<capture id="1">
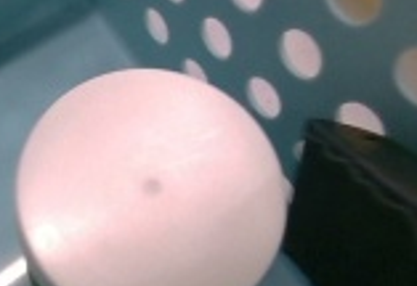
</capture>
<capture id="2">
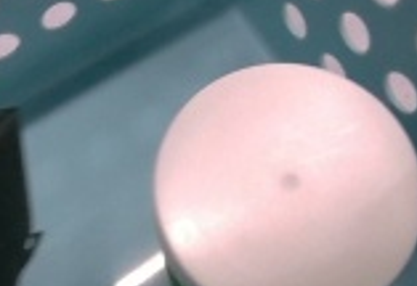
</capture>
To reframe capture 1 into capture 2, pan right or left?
left
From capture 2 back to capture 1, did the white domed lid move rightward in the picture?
no
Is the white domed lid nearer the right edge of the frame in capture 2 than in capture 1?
yes
